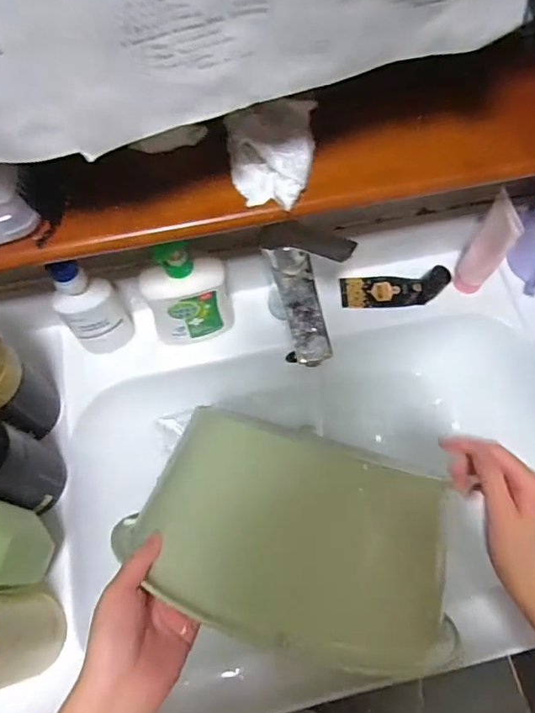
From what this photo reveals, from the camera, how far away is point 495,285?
2.290 ft

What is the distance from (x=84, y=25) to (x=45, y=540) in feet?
1.523

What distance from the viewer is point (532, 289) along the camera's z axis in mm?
671

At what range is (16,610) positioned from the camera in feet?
1.572

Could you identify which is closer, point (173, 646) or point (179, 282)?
point (173, 646)

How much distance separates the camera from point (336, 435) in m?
0.778

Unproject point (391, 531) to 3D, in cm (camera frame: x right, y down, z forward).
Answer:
(9.3, 13.2, 38.2)

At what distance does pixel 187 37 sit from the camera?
0.245m

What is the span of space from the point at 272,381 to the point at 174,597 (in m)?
0.458

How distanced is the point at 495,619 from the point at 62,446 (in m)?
0.513

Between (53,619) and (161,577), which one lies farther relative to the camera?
(53,619)

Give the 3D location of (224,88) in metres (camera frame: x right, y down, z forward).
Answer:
(-0.023, -0.143, 0.273)

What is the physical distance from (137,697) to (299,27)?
390mm

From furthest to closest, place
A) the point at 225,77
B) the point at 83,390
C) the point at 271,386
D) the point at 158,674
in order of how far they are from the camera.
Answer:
the point at 271,386, the point at 83,390, the point at 158,674, the point at 225,77

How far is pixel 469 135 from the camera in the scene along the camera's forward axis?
0.447 m

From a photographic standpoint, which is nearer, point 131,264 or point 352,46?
point 352,46

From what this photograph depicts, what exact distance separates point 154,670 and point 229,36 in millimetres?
368

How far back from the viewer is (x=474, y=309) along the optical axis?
0.718 metres

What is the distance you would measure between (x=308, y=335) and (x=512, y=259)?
0.343 meters

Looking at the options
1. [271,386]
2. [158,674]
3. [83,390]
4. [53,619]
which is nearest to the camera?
[158,674]

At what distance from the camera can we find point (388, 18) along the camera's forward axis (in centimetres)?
26.8

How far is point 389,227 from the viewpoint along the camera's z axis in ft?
2.243

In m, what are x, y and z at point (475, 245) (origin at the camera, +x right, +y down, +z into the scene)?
(0.257, -0.137, 0.626)
